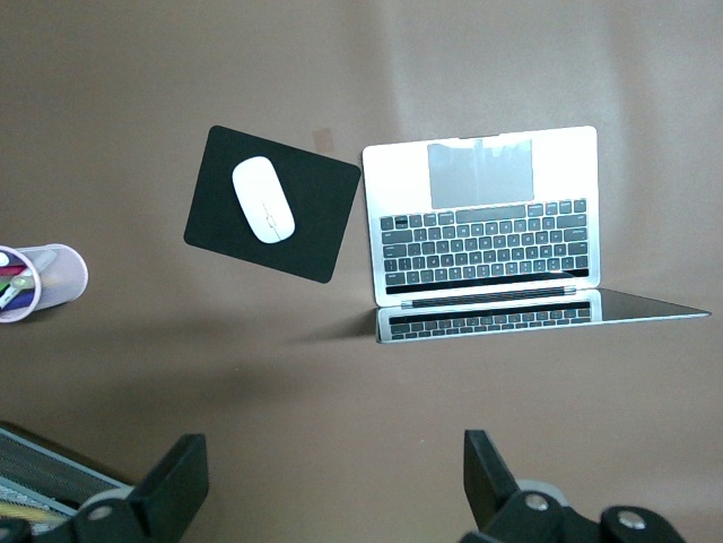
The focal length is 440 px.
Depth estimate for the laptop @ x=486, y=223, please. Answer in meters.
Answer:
0.575 meters
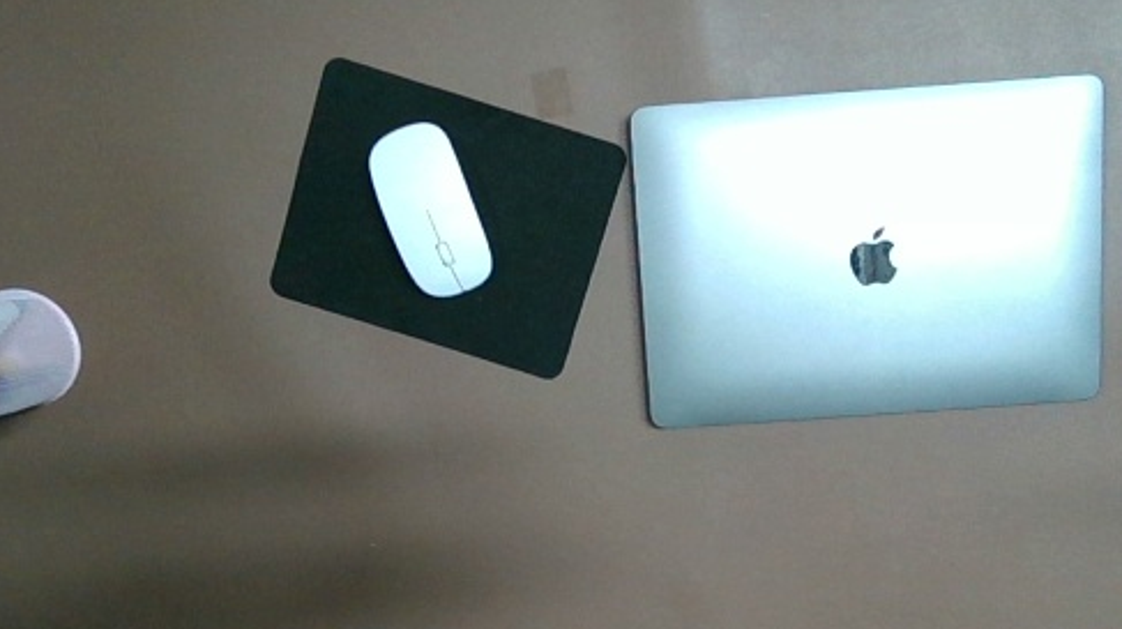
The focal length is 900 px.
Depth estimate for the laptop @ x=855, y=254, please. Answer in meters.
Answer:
0.586 meters
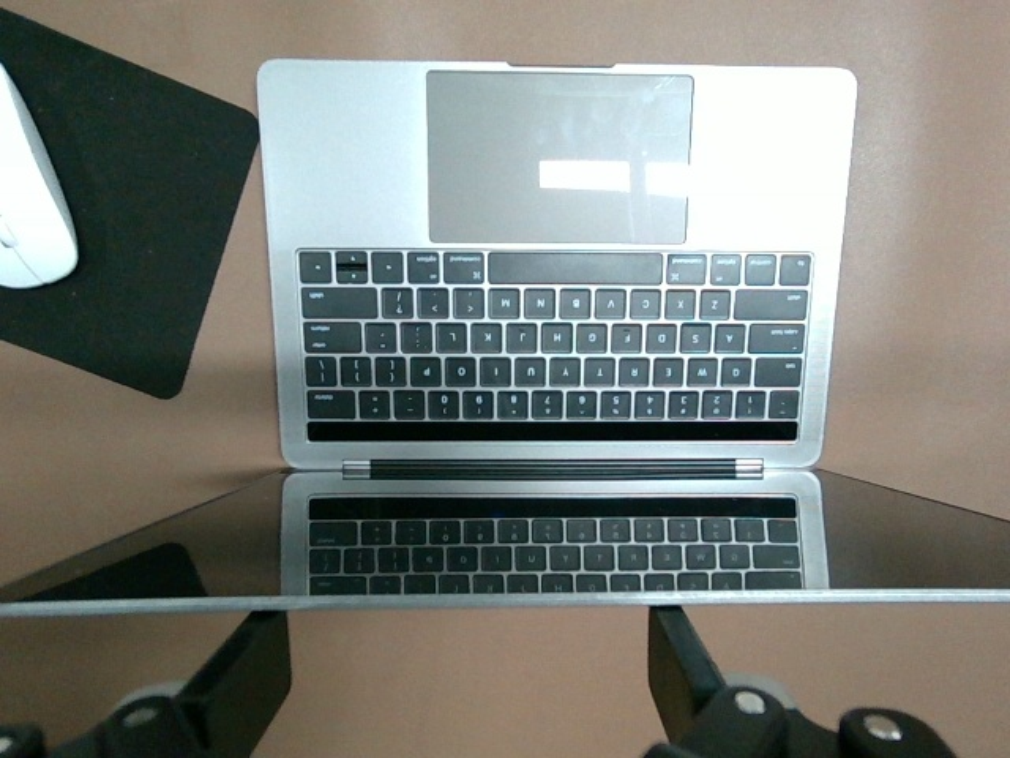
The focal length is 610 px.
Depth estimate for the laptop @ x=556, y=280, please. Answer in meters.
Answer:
0.324 meters
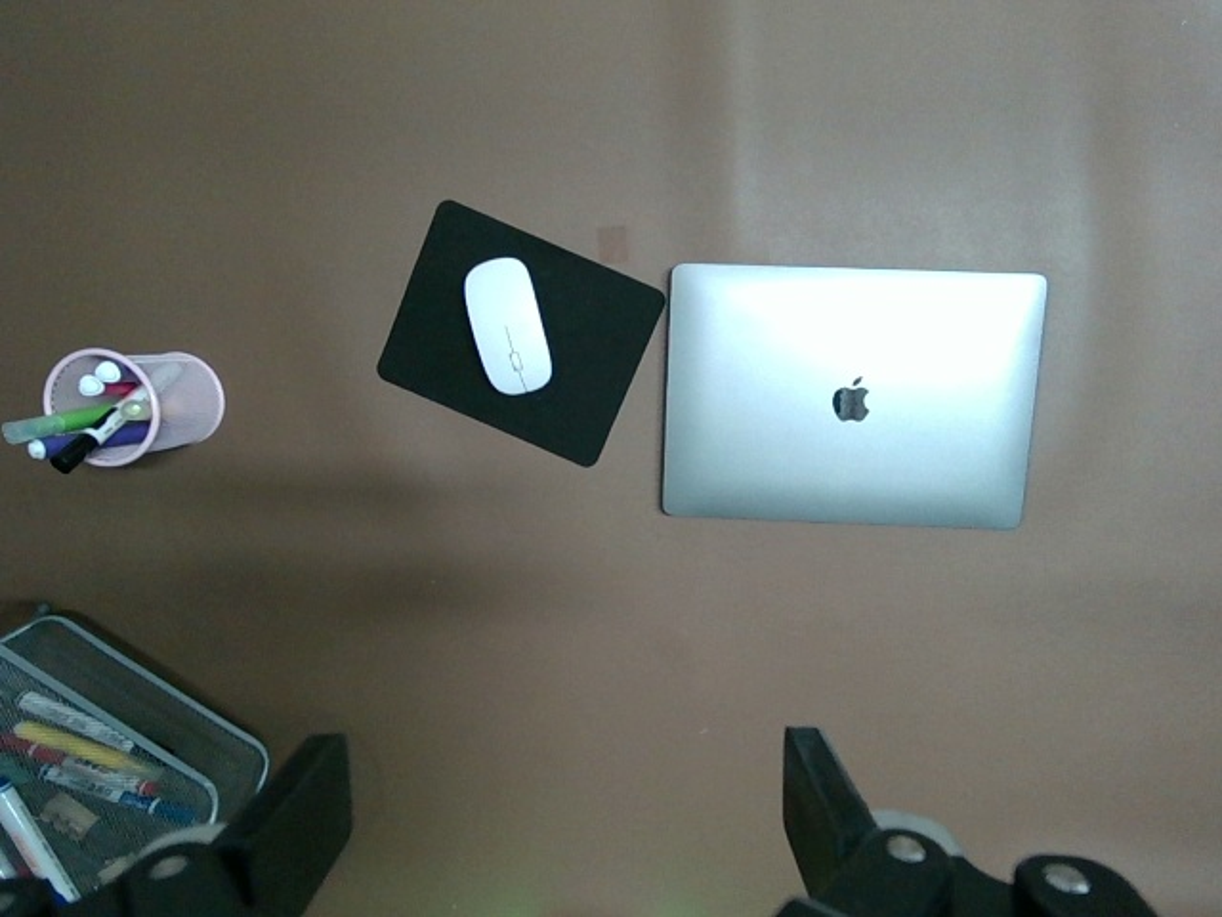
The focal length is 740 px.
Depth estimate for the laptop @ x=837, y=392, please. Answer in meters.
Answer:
0.613 meters
